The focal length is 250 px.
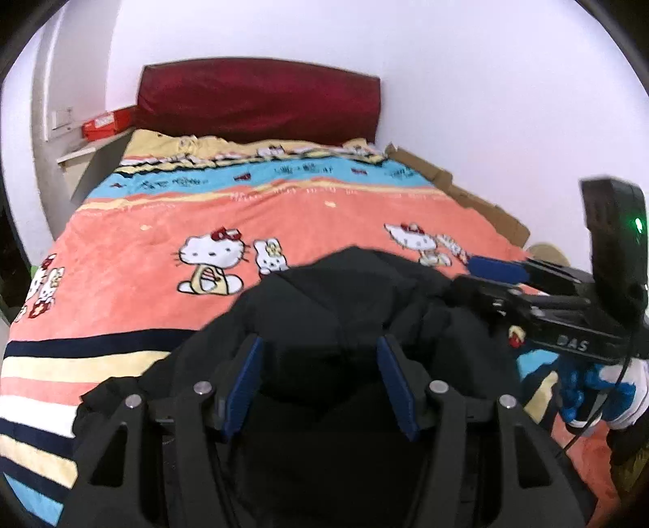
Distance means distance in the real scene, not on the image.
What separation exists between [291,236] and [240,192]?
0.292 m

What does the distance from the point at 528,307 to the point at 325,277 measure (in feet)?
0.443

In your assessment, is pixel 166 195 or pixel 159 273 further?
pixel 166 195

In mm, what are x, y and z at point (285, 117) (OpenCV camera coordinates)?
(-194, -844, 1154)

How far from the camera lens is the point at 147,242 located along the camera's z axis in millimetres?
439

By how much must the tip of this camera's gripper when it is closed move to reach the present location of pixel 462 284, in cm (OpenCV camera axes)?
(9.4, -2.8, 1.8)

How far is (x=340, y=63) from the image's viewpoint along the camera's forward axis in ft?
3.686

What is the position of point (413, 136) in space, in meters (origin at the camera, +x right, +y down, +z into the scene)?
(0.505, -0.759, 1.160)

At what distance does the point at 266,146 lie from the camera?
1.129m

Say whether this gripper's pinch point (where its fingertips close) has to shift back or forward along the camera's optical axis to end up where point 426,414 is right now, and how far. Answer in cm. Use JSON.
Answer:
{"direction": "back", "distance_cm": 6.5}

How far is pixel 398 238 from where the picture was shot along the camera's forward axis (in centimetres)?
64.9

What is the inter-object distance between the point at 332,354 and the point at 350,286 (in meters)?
0.050

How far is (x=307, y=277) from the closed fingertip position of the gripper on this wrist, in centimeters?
5.6

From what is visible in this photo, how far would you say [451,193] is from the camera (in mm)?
970

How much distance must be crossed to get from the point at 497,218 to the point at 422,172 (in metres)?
0.498

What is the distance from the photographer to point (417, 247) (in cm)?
62.1

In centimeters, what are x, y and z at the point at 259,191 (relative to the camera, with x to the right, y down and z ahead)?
(-19.1, -25.7, 72.7)

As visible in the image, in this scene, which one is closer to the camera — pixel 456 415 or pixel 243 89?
pixel 456 415

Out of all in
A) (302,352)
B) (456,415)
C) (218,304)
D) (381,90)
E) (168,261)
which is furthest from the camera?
(381,90)

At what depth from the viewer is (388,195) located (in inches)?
34.74

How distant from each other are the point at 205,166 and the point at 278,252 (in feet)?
2.095

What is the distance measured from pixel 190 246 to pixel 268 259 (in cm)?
16.5

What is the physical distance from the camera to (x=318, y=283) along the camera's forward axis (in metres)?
0.171

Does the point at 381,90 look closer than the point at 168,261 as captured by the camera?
No

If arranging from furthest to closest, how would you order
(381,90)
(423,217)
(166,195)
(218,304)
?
1. (381,90)
2. (423,217)
3. (166,195)
4. (218,304)

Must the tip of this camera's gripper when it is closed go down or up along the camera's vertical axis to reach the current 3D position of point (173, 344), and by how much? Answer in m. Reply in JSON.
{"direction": "down", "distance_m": 0.056}

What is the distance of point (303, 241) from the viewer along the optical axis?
1.793ft
